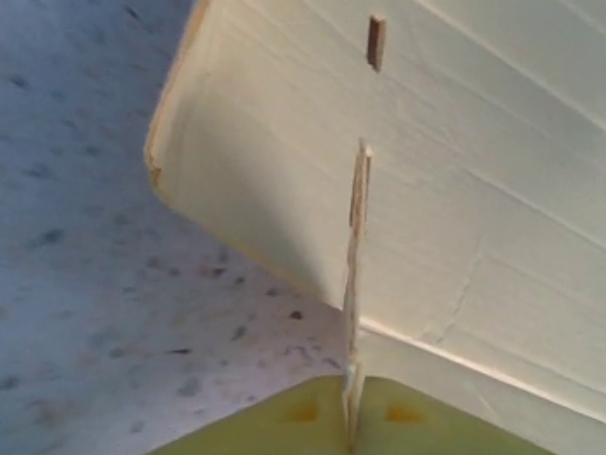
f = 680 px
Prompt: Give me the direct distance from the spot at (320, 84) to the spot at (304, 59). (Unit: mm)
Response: 6mm

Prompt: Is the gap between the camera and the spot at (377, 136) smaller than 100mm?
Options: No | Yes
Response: No

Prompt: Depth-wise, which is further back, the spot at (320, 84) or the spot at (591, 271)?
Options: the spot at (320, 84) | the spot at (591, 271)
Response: the spot at (591, 271)

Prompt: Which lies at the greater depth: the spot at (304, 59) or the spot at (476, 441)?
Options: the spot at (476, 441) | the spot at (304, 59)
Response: the spot at (304, 59)

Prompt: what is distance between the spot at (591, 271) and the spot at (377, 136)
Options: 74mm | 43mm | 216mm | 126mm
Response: 74mm

